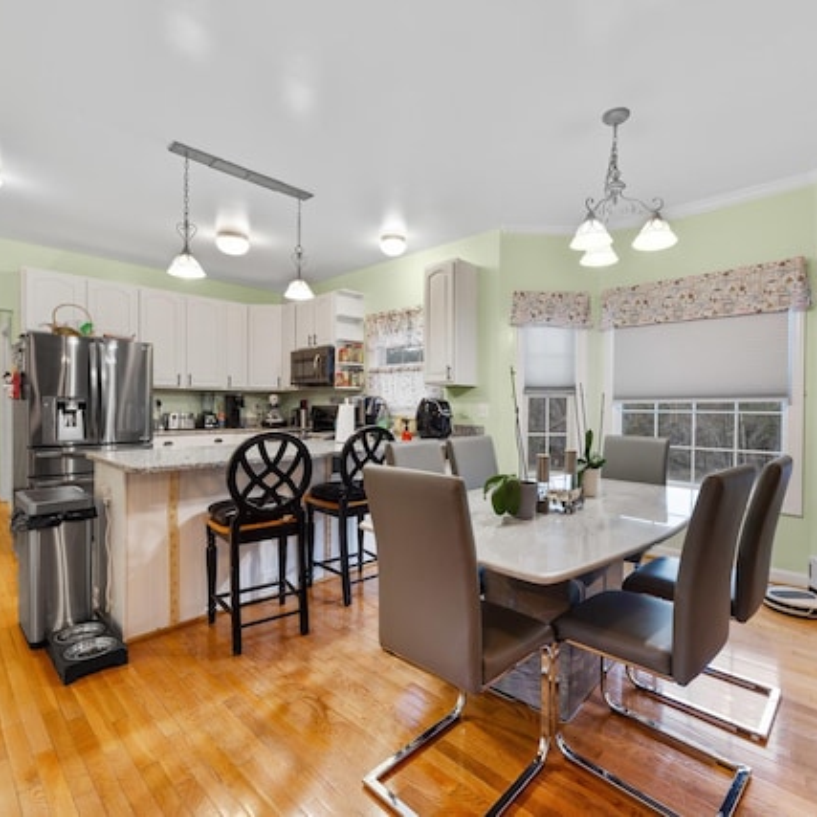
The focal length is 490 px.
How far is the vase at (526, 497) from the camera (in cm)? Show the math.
Endpoints: (529, 479), (525, 520)
Real span ≈ 15.6 cm
Span in the image = sqrt((529 - 525)^2 + (520 - 479)^2) = 41 px
Depth = focal length * real span / span in the image = 490 * 15.6 / 41 = 186.4 cm
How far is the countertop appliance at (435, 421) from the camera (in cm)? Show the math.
Endpoints: (432, 397), (432, 438)
Real span ≈ 33.7 cm
Span in the image = 438 - 397 = 41 px
Depth = focal length * real span / span in the image = 490 * 33.7 / 41 = 402.8 cm
